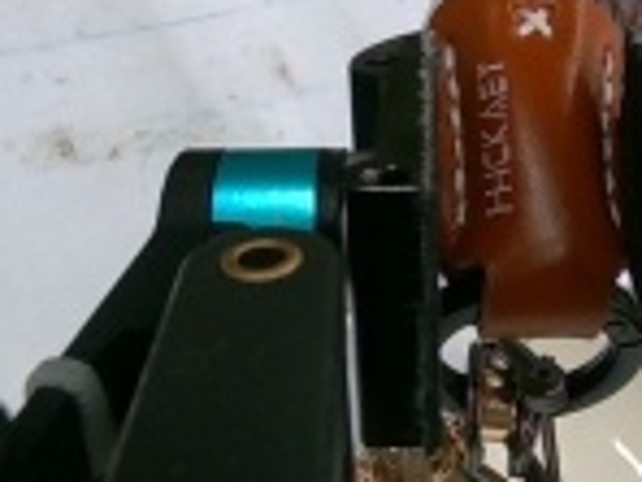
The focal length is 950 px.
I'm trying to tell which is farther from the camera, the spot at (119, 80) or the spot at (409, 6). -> The spot at (409, 6).
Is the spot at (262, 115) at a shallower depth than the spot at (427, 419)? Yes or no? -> No.
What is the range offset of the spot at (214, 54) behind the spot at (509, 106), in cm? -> 30.1 centimeters.
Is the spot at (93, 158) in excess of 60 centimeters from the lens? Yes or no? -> No.
